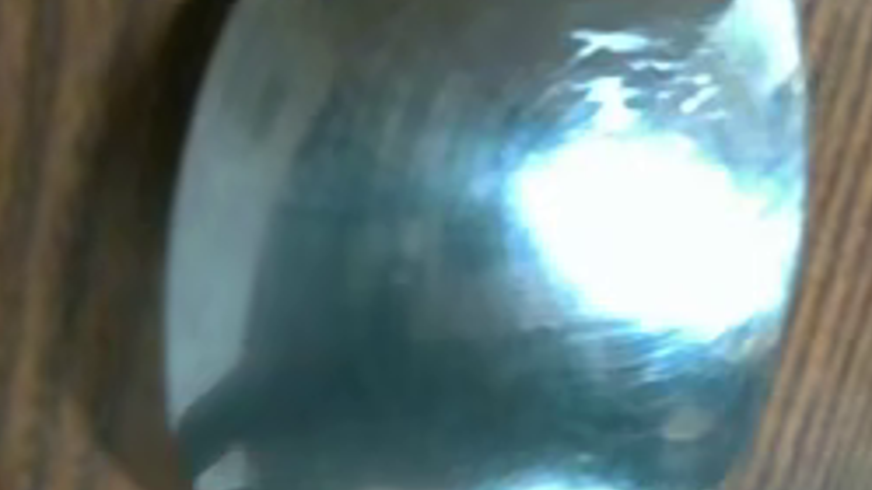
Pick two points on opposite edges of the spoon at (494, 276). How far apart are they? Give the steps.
Physical size ≈ 4.4 cm
Endpoints: (169, 276), (793, 276)
Size in the image = 793 − 169 = 624 px
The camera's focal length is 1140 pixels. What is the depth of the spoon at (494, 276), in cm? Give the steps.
Depth = focal length × physical size ÷ size in the image = 1140 × 4.4 ÷ 624 = 8.0 cm
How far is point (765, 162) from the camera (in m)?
0.080
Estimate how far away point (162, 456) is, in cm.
9.6
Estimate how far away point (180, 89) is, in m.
0.084
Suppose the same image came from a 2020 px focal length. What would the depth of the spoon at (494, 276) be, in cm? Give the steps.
Depth = focal length × physical size ÷ size in the image = 2020 × 4.4 ÷ 624 = 14.2 cm
